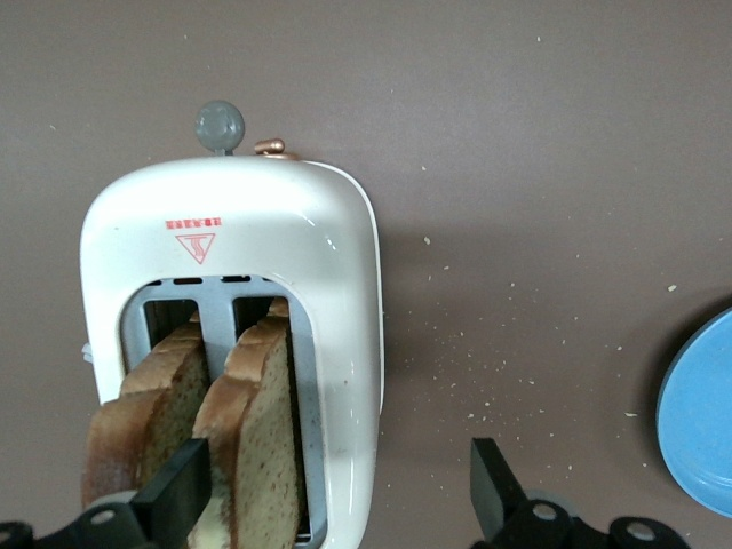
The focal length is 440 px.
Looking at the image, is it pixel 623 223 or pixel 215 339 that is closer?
pixel 215 339

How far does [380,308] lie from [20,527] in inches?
9.97

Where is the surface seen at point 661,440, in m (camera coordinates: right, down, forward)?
(0.230, 0.127, 0.346)

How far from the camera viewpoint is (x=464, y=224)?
1.123ft

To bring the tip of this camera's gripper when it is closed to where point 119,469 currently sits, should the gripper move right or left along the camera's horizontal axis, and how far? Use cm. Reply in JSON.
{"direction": "left", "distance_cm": 7.1}

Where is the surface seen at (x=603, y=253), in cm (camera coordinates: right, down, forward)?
(18.1, -2.0, 34.2)

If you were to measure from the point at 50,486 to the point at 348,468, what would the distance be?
0.364 meters

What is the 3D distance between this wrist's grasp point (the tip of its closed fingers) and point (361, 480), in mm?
64

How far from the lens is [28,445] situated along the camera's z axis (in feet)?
1.314

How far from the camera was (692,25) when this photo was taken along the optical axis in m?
0.306

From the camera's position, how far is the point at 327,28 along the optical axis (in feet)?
1.040

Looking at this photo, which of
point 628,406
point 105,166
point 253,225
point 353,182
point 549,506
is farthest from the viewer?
point 628,406

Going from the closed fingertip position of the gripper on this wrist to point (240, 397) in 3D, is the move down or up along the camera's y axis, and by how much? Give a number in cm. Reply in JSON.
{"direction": "up", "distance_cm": 2.0}

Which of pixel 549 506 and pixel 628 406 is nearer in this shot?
pixel 549 506

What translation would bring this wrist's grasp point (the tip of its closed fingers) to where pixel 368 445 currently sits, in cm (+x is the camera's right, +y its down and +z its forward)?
(1.0, 2.0, 5.5)

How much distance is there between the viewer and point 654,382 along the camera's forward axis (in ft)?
1.187

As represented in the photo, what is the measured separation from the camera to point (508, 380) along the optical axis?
0.367m

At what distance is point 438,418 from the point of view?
377mm

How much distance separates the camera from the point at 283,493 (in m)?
0.197

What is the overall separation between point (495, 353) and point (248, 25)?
1.029ft

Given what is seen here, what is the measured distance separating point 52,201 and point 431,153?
30.3 cm

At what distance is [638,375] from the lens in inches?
14.21

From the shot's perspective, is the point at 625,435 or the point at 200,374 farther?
the point at 625,435

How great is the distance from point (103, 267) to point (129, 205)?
0.030m

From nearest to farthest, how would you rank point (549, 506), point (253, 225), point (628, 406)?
point (549, 506), point (253, 225), point (628, 406)

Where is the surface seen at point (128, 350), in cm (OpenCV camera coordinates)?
(-11.1, 3.3, 20.3)

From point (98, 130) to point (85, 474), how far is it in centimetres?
28.9
